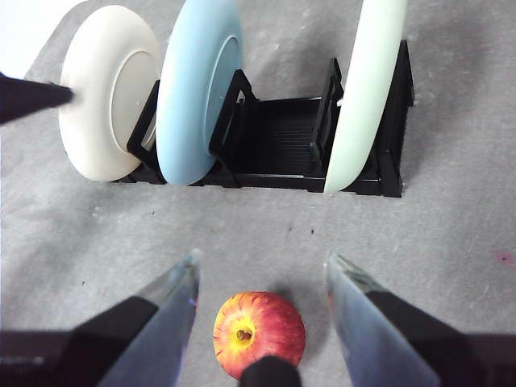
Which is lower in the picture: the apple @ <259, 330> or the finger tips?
the apple @ <259, 330>
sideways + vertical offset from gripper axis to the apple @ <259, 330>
left by 4 mm and down by 122 mm
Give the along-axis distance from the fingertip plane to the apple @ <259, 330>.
100 mm
